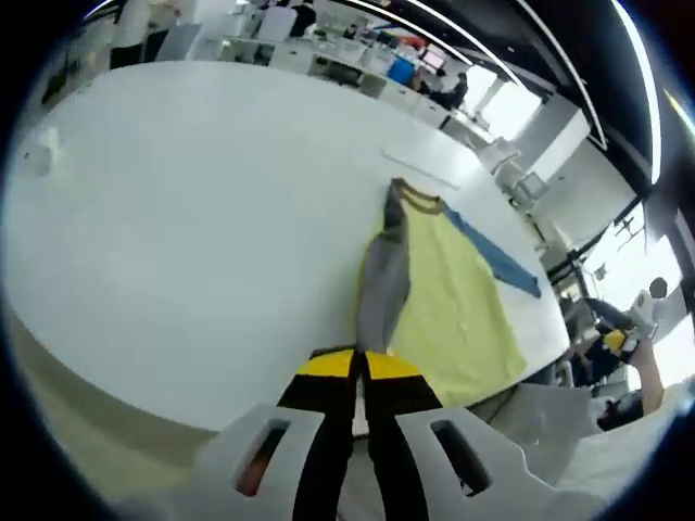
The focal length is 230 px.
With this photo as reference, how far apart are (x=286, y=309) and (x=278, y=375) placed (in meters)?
0.072

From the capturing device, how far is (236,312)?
0.211m

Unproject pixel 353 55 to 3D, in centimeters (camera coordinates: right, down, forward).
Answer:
(-3.5, -195.0, 164.4)

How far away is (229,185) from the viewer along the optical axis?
11.74 inches

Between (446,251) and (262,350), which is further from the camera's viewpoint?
(446,251)

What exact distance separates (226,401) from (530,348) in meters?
0.584

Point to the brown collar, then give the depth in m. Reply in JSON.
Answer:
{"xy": [417, 195], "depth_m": 0.495}

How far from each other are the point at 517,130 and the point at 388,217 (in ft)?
18.806

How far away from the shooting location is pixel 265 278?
0.248 meters

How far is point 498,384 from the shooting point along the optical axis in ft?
0.970

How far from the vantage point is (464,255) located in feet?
1.475

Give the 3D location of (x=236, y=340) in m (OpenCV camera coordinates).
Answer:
(-0.120, 0.086, 0.195)

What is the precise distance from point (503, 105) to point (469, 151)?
5328 millimetres

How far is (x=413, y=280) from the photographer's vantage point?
1.127 ft

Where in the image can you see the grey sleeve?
(382, 284)

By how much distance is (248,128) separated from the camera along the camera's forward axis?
39.9cm

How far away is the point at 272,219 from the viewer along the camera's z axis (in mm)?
298

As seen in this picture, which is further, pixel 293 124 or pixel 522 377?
pixel 293 124
